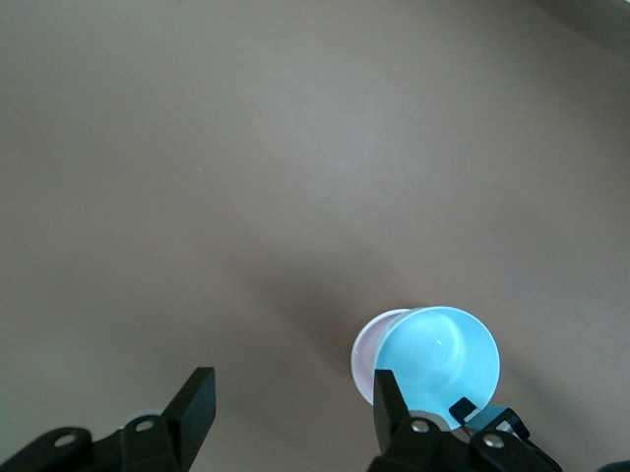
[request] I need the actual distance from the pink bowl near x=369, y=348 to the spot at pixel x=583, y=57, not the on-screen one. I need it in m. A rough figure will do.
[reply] 0.40 m
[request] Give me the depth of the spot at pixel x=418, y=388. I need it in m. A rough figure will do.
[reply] 0.45 m
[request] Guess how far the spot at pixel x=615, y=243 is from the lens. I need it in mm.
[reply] 427 mm
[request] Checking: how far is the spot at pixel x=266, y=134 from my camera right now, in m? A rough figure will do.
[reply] 0.45 m
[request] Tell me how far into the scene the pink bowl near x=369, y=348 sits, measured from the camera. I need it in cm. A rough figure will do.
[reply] 44 cm
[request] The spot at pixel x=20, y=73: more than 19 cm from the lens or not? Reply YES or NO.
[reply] YES
